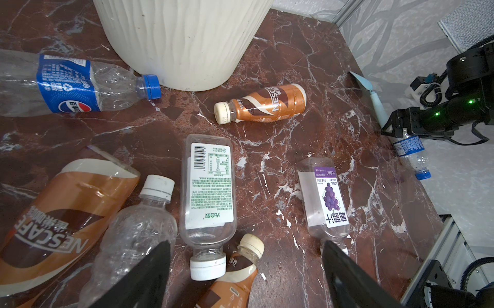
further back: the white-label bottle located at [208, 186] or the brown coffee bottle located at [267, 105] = The brown coffee bottle
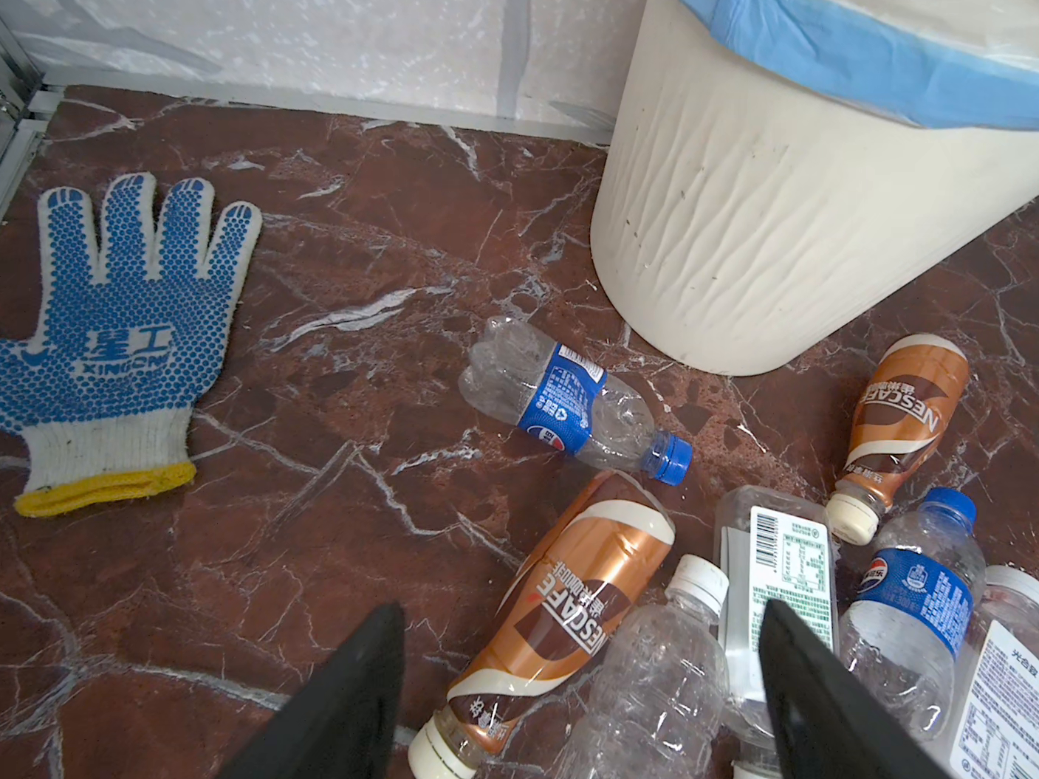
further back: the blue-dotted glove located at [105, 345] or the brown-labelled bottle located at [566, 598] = The blue-dotted glove
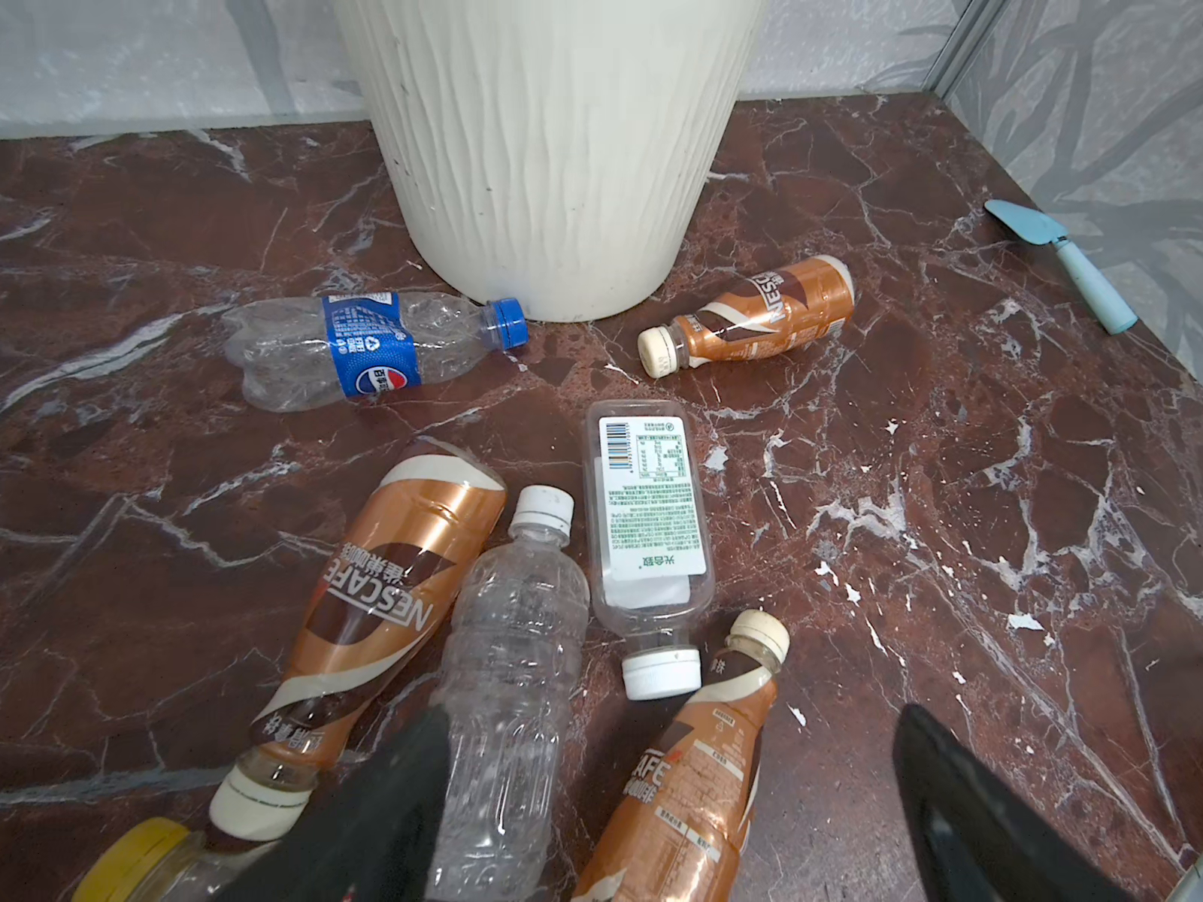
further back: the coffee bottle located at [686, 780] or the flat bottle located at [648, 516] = The flat bottle
